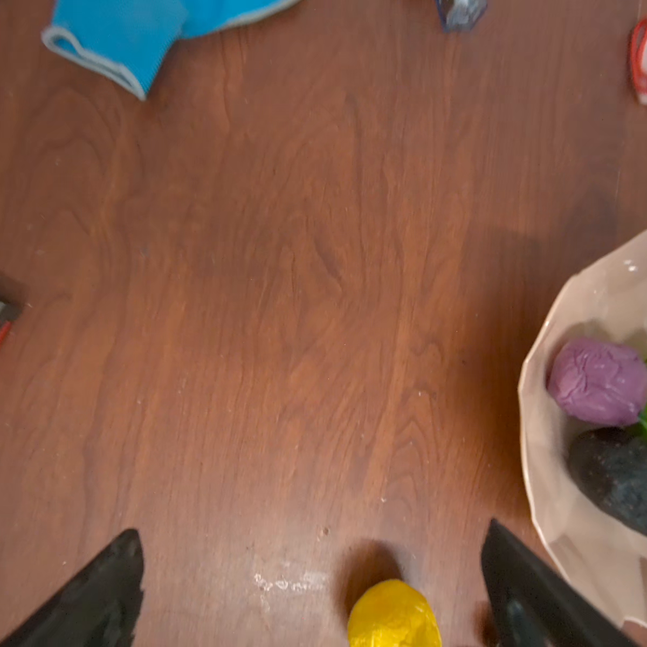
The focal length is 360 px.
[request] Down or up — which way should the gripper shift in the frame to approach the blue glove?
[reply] Up.
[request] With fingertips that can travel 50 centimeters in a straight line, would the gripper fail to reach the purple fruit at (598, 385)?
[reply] No.
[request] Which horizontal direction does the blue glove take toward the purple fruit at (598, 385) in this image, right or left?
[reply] Right.
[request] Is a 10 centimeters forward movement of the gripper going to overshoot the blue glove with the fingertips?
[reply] No.
